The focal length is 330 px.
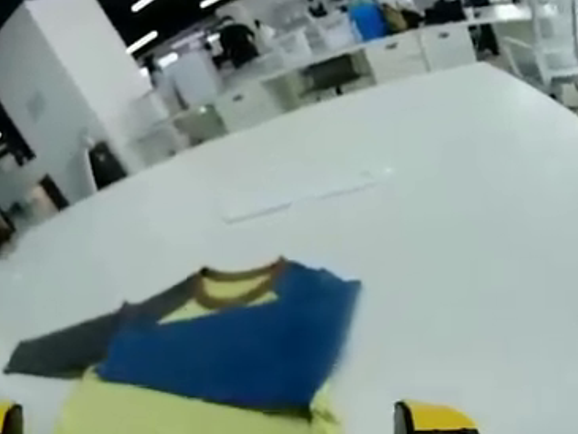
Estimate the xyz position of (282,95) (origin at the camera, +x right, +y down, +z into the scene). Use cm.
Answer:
(-1.4, -102.6, 274.3)

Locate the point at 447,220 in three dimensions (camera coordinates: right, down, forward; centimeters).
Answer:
(19.6, -0.1, 38.1)

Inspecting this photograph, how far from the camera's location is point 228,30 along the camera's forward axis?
407.9cm

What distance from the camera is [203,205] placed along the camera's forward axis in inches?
27.46

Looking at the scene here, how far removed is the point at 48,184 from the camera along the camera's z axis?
300.1 centimetres

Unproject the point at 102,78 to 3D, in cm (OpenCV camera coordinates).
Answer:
(-165.8, -138.4, 264.0)

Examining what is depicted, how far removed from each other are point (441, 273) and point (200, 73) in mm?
2495

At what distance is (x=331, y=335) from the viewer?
0.296 m

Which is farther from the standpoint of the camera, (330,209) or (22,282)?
(22,282)

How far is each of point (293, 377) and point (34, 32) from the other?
11.098 feet

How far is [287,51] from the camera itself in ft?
7.251

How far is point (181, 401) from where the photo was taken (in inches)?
11.28

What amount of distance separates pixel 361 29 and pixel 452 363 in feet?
7.923

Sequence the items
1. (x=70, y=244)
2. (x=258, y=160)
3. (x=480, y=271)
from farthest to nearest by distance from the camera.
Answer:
(x=70, y=244) > (x=258, y=160) > (x=480, y=271)

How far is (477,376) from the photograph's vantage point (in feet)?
0.710

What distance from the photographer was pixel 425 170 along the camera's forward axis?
1.615 feet

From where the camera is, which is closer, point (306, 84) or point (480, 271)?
point (480, 271)

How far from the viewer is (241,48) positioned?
417.1 centimetres

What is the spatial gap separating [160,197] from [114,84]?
2611mm

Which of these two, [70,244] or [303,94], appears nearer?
[70,244]

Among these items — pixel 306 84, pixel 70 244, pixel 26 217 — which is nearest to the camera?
pixel 70 244

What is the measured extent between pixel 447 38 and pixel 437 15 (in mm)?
247

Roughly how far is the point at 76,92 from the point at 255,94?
1.567 m
